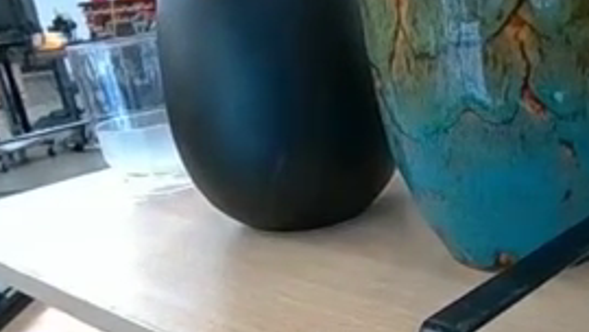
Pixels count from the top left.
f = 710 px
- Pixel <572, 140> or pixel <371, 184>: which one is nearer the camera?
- Pixel <572, 140>.
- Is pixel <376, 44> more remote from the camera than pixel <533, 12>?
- Yes.
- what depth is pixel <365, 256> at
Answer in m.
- About 0.268 metres.
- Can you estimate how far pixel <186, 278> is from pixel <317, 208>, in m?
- About 0.061 metres.
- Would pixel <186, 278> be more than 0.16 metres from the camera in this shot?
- Yes.
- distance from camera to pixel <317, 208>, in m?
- About 0.302 metres.
